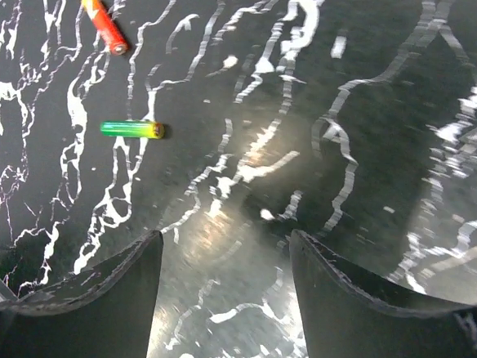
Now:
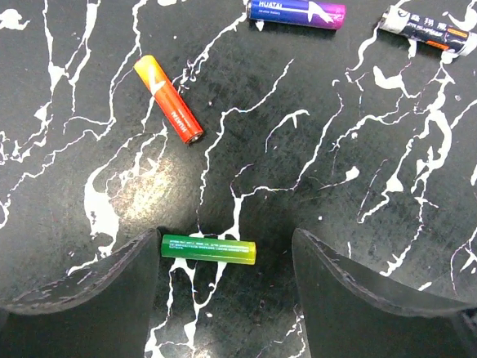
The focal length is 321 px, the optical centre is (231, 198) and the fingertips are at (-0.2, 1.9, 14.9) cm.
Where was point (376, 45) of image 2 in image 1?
out of view
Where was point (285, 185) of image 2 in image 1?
[182, 77]
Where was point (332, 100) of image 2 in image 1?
[212, 2]
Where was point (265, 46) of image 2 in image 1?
out of view
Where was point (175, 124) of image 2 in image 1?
[104, 40]
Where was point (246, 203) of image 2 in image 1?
[158, 95]
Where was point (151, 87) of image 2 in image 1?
[90, 15]
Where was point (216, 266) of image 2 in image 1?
[139, 141]
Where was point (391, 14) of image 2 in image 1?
out of view
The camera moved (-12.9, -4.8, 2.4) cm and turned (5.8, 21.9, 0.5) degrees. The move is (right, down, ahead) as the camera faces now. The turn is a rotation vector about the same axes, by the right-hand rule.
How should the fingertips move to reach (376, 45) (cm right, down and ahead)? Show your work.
Same point in image 1: out of view, so can't triangulate
Estimated depth ≈ 15.2 cm
Right of the camera = (x − centre x) × depth ÷ focal length = (376 − 231) × 15.2 ÷ 321 = 6.9 cm
Down from the camera = (y − centre y) × depth ÷ focal length = (45 − 198) × 15.2 ÷ 321 = -7.2 cm
From the fingertips = (right, down, depth) − fingertips = (6.9, -7.2, 15.2) − (-0.2, 1.9, 14.9) = (7.1, -9.1, 0.3) cm
Between the fingers? no
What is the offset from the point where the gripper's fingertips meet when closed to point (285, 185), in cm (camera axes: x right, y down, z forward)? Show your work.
Same point in image 1: (182, 77)
Lens distortion: small
Without the rotation = (182, 77) rotated by (-5.8, -21.9, -0.5) degrees = (45, 100)
Shift in x = 45 − 285 = -240 px
Pixels from centre = 45 − 231 = -186 px
Depth = (focal length × move right − pixels from centre × move ahead) ÷ shift = (321 × (-12.9) − (-186) × 2.4) ÷ (-240) = (-4140.9 − (-446.4)) ÷ (-240) = -3694.5 ÷ (-240) = 15.4 cm
Right of the camera = (x − centre x) × depth ÷ focal length = (285 − 231) × 15.4 ÷ 321 = 2.6 cm
Down from the camera = (y − centre y) × depth ÷ focal length = (185 − 198) × 15.4 ÷ 321 = -0.6 cm
From the fingertips = (right, down, depth) − fingertips = (2.6, -0.6, 15.4) − (-0.2, 1.9, 14.9) = (2.8, -2.5, 0.5) cm
Between the fingers? no
